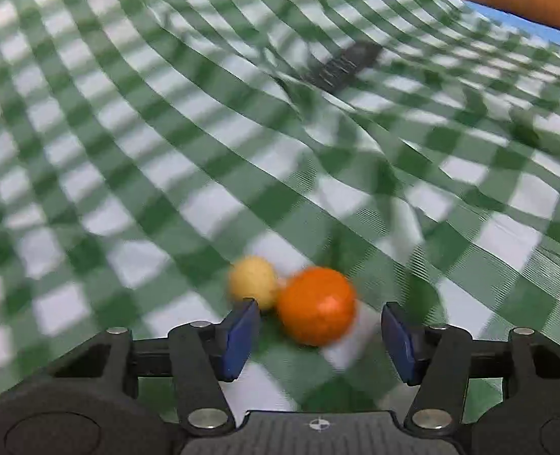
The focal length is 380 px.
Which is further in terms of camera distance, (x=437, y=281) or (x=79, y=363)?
(x=437, y=281)

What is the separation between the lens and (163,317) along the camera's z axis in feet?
0.615

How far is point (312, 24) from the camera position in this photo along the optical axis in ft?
1.313

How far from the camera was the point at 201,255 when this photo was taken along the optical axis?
214mm

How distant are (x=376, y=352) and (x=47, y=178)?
0.991ft

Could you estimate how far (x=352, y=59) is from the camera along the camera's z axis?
397 millimetres

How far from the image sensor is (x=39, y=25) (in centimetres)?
33.9

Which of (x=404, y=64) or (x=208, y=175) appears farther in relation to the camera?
(x=404, y=64)

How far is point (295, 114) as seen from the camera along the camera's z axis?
276mm

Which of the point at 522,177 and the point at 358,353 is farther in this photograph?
the point at 522,177

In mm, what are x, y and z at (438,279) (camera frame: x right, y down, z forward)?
(73, 25, 165)

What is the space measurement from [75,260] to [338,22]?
43.3 centimetres

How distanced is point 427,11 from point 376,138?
1.419 ft

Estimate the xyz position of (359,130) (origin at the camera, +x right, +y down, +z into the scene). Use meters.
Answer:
(0.052, -0.065, 0.244)

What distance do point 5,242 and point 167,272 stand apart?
0.509ft

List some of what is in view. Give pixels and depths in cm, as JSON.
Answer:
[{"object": "yellow fruit", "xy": [253, 282], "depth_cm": 17.9}, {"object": "checked cloth", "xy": [172, 108], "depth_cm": 32.4}]

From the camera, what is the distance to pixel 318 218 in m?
0.210

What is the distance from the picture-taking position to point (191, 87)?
339mm
